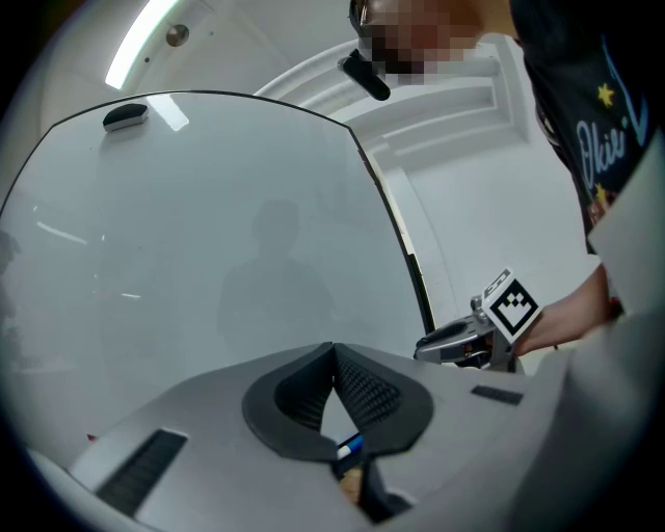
| point (297, 310) z-depth | 224 millimetres |
| point (436, 151) z-depth | 659 millimetres |
| point (260, 263) z-depth | 218 millimetres |
| point (459, 244) z-depth | 600 millimetres |
| point (259, 154) z-depth | 272 millimetres |
| point (351, 324) z-depth | 260 millimetres |
| distance camera to point (336, 143) | 422 millimetres |
| d(point (297, 310), point (260, 263)) | 88 millimetres |
